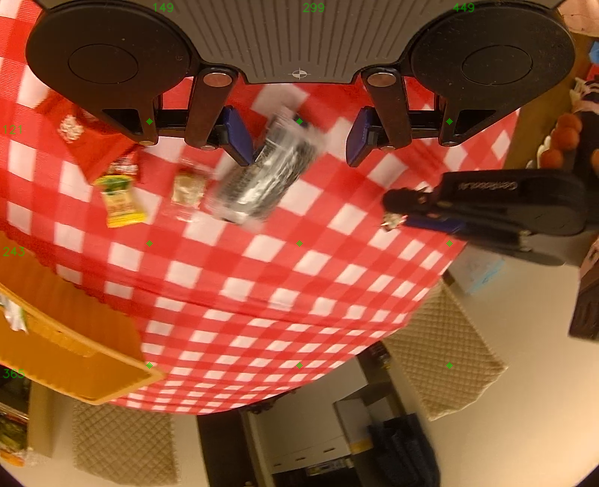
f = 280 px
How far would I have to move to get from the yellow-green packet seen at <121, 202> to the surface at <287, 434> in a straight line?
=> About 112.1 inches.
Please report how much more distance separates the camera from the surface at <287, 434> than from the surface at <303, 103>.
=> About 78.8 inches.
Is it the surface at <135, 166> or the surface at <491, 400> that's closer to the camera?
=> The surface at <135, 166>.
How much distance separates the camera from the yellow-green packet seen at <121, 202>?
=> About 6.5 inches.
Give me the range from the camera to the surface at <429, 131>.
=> About 3.3 inches.
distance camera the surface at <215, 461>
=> About 80.1 inches.
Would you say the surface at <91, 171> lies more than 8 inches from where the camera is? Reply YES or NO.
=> NO.
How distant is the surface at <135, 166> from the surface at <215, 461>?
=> About 125.5 inches.
